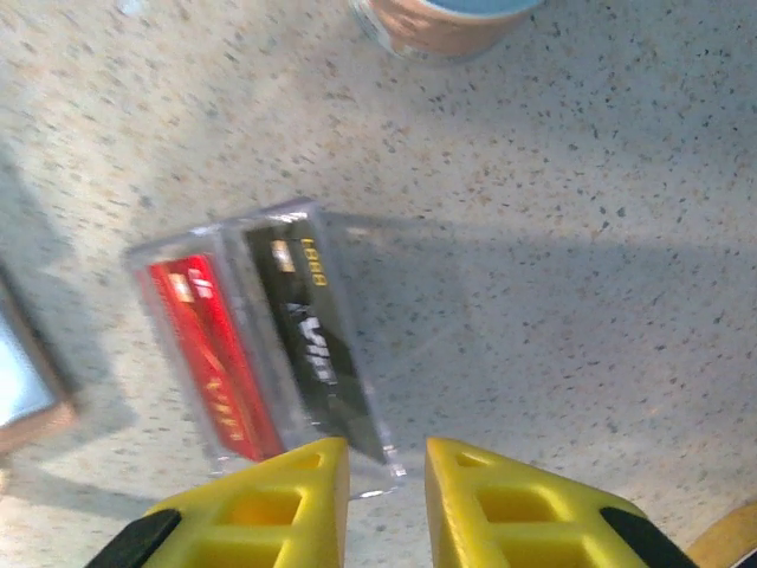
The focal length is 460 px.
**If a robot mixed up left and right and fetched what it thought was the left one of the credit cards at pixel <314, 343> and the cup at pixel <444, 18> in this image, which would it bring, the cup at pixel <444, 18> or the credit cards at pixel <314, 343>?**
the cup

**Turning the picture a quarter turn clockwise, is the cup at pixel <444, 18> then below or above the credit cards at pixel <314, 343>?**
below

